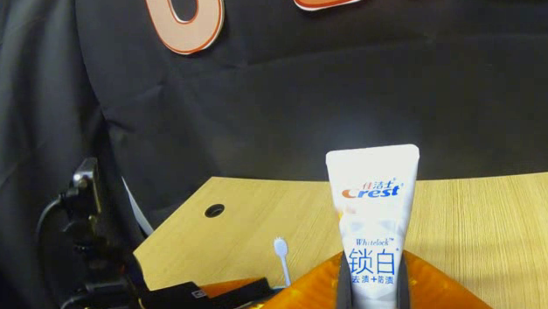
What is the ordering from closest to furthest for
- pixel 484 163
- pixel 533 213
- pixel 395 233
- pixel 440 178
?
pixel 395 233 < pixel 533 213 < pixel 484 163 < pixel 440 178

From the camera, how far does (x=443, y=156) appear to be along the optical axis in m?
0.389

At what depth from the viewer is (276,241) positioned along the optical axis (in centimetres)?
45.3

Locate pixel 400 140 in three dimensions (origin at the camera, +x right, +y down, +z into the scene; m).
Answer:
(0.199, -0.024, 0.408)

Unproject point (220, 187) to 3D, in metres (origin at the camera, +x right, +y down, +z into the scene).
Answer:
(-0.135, 0.092, 0.681)

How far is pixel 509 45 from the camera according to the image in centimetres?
22.2

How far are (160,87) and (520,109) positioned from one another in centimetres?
70.2

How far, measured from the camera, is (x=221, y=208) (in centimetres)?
60.0

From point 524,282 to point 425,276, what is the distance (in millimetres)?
267

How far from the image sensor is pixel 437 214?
1.219 feet

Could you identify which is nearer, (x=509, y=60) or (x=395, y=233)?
(x=395, y=233)

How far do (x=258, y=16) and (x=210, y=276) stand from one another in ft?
1.535

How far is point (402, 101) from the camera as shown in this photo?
35.9cm

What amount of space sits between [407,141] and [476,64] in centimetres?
17.9

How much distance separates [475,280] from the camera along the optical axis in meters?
0.248

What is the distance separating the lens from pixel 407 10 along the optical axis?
0.870 ft

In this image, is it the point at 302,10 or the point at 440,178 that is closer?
the point at 302,10

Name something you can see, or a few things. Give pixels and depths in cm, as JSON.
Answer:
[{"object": "white toothpaste", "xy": [373, 249], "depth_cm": 11.8}]
